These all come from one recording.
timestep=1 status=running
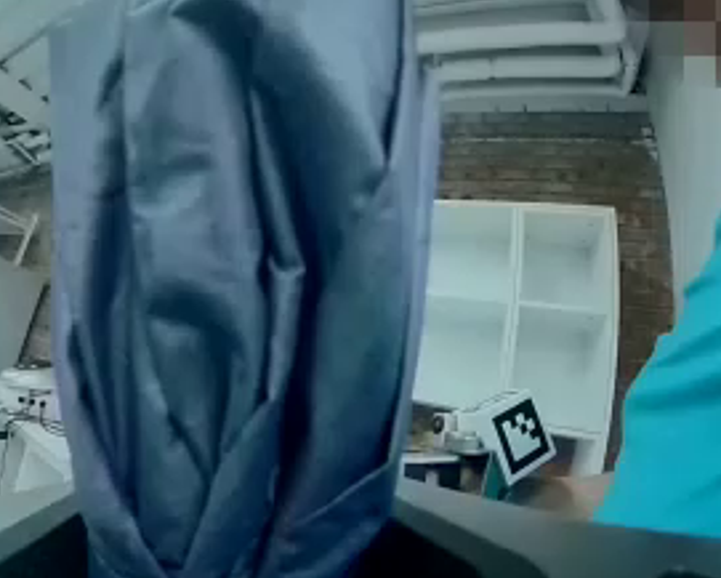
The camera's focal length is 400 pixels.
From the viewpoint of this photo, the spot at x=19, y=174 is 3.0 metres away.
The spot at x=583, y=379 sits 1.3 metres from the camera.
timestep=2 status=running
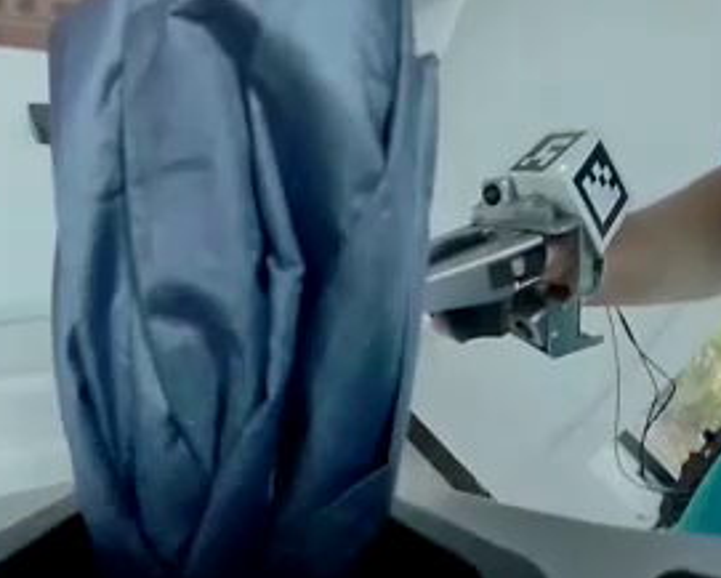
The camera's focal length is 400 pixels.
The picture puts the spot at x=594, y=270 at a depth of 0.3 metres.
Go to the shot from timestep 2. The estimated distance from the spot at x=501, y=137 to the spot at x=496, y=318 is 0.8 metres.
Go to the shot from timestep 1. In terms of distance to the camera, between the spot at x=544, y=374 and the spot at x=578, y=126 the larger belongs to the spot at x=578, y=126.
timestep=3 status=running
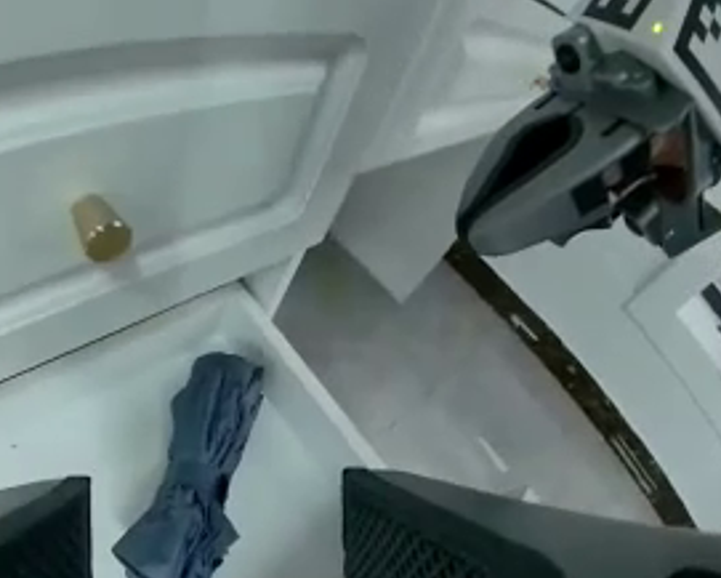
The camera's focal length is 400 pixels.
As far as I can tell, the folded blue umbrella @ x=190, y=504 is 0.3 metres from the camera.
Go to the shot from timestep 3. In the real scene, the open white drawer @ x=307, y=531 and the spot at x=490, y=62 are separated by 0.5 metres, point to point.
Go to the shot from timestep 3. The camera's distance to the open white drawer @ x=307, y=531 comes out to 0.4 metres.
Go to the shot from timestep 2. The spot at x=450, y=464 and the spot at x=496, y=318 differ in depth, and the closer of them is the spot at x=496, y=318.
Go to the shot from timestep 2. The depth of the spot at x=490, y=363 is 1.2 metres.
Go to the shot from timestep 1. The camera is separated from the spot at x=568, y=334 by 1.4 metres.
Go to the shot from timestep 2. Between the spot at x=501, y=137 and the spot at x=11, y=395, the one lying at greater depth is the spot at x=501, y=137.
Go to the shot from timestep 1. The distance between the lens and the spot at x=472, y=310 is 1.4 metres.
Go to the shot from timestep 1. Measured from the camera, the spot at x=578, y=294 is 1.4 metres away.
